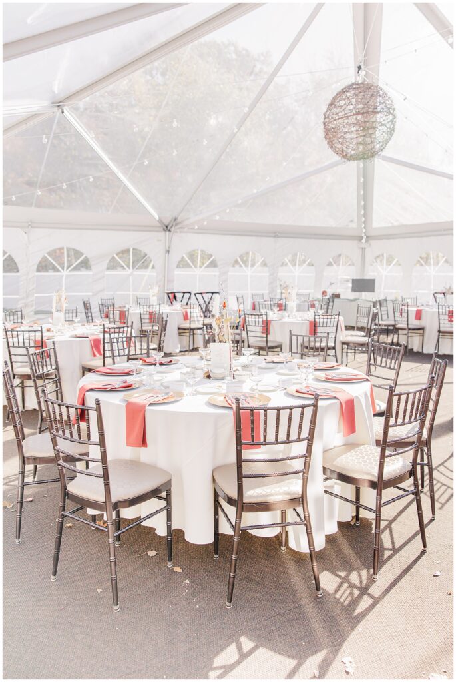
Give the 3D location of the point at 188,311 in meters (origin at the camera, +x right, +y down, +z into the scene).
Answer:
(-0.87, -0.65, 10.24)

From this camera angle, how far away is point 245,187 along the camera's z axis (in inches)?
481

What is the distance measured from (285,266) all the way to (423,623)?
14429mm

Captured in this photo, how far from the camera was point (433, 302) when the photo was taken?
46.4ft

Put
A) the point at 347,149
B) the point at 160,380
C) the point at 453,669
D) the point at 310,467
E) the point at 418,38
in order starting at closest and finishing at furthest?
1. the point at 453,669
2. the point at 310,467
3. the point at 160,380
4. the point at 347,149
5. the point at 418,38

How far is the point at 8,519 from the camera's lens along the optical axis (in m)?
3.25

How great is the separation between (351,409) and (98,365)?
3.53 m

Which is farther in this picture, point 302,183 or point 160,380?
point 302,183

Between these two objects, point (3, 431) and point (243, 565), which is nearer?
point (243, 565)

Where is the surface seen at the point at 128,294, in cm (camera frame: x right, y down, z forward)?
(-296, -140, 1399)

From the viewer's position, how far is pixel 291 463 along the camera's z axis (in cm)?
281

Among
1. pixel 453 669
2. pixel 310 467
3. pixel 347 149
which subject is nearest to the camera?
pixel 453 669

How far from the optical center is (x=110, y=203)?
1157 cm

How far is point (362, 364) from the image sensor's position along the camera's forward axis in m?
8.46

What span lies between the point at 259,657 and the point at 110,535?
0.91 metres

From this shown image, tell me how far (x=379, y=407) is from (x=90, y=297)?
36.3 ft

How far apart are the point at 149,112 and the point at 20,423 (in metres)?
7.30

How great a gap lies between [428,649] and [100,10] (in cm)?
495

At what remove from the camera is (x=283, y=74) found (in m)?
8.82

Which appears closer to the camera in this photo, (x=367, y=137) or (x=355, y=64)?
(x=367, y=137)

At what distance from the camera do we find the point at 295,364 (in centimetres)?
372

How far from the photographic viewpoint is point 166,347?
994 centimetres

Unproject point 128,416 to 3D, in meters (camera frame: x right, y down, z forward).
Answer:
(-0.60, 0.45, 2.81)
